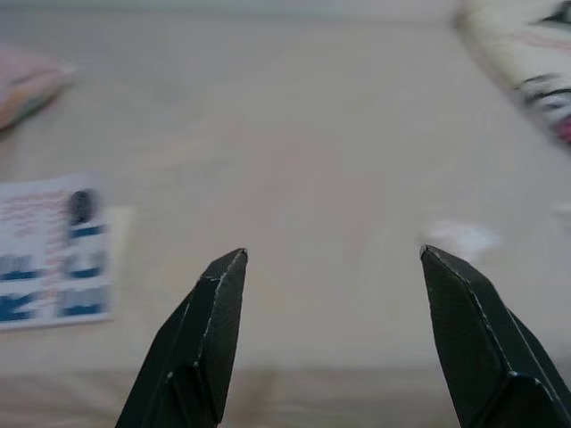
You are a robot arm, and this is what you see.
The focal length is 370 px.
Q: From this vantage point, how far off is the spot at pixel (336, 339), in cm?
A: 32.9 cm.
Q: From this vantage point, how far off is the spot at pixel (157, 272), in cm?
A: 36.8 cm.
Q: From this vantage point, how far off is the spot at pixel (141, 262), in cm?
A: 37.6 cm.
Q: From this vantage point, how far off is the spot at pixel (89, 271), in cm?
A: 33.0 cm.
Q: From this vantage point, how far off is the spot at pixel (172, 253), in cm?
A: 38.5 cm.
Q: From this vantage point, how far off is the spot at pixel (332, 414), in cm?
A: 34.0 cm.
